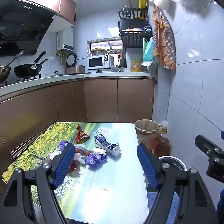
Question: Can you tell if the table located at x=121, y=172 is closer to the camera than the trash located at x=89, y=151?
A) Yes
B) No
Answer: A

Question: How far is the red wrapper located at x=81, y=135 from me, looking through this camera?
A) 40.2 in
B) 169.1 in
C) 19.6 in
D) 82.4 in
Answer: C

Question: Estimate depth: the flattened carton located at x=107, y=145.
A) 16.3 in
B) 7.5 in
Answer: A

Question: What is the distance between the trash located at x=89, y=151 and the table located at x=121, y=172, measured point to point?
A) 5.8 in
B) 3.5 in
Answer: A

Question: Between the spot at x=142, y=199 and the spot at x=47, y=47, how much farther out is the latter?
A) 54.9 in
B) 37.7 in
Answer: B

